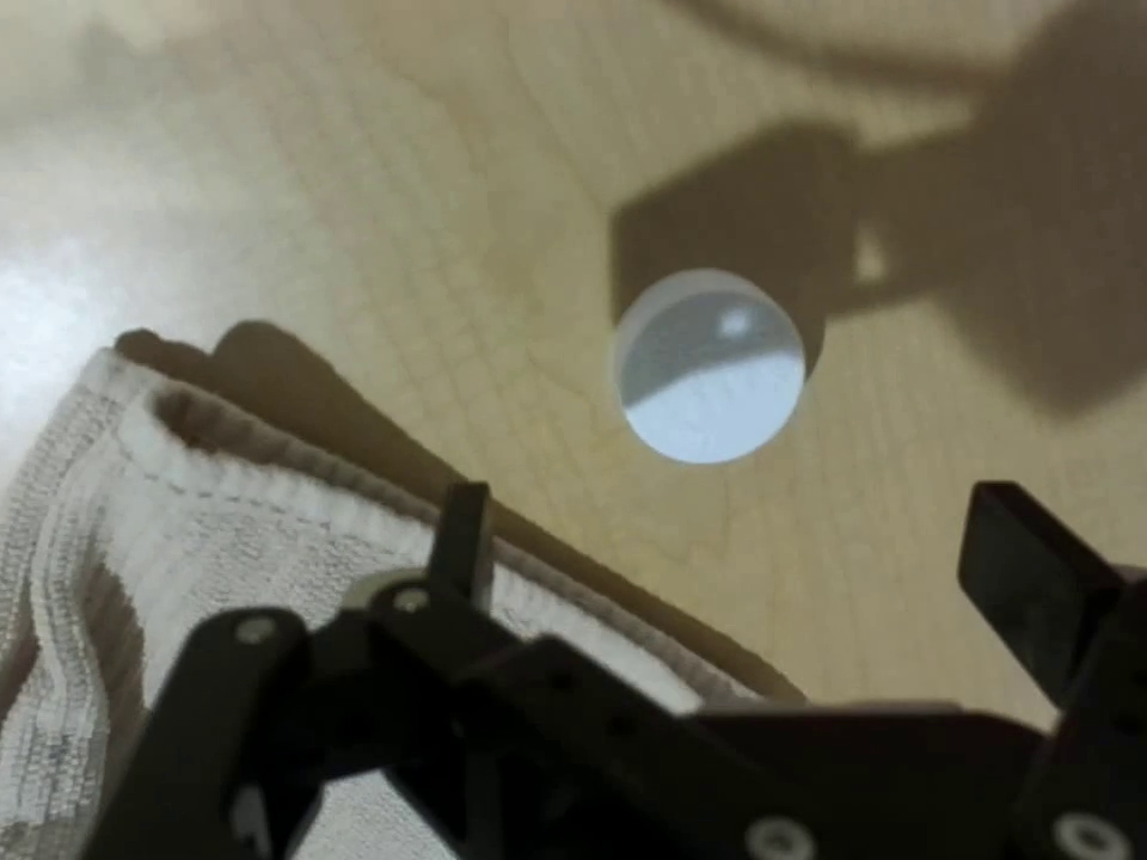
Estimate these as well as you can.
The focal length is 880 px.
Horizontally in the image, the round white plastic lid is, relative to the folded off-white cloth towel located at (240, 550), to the right.
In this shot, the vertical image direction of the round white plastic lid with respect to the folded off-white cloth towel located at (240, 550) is up.
